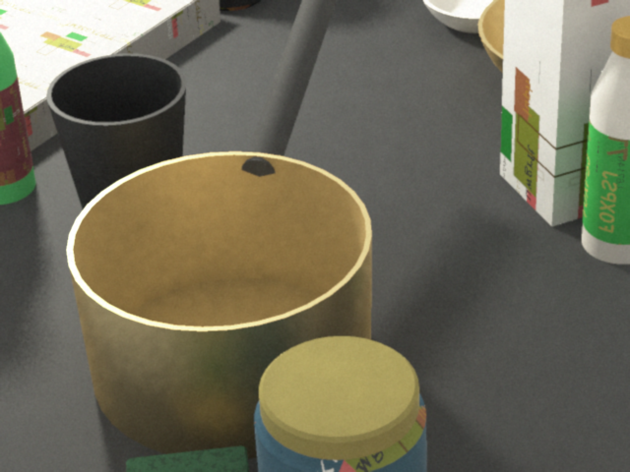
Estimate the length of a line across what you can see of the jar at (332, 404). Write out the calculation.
Real size ≈ 8.3 cm
Edges: (258, 404), (423, 404)
Size in the image = 423 - 258 = 165 px
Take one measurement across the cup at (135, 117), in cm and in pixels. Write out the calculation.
Real size ≈ 8.1 cm
Edges: (61, 142), (184, 102)
Size in the image = sqrt((184 - 61)^2 + (142 - 102)^2) = 129 px
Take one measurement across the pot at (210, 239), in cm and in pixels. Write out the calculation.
Real size ≈ 16.8 cm
Edges: (69, 261), (368, 215)
Size in the image = sqrt((368 - 69)^2 + (261 - 215)^2) = 303 px
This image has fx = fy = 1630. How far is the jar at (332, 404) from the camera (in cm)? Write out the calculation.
Distance = focal length * real size / size in the image = 1630 * 8.3 / 165 = 82.0 cm
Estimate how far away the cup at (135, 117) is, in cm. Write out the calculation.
Distance = focal length * real size / size in the image = 1630 * 8.1 / 129 = 102.3 cm
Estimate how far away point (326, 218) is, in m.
0.969
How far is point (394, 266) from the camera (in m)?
1.034
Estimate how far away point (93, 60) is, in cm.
106.3
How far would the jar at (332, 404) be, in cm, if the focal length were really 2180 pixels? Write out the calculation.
Distance = focal length * real size / size in the image = 2180 * 8.3 / 165 = 109.7 cm
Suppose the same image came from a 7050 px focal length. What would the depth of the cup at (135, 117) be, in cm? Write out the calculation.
Distance = focal length * real size / size in the image = 7050 * 8.1 / 129 = 442.7 cm
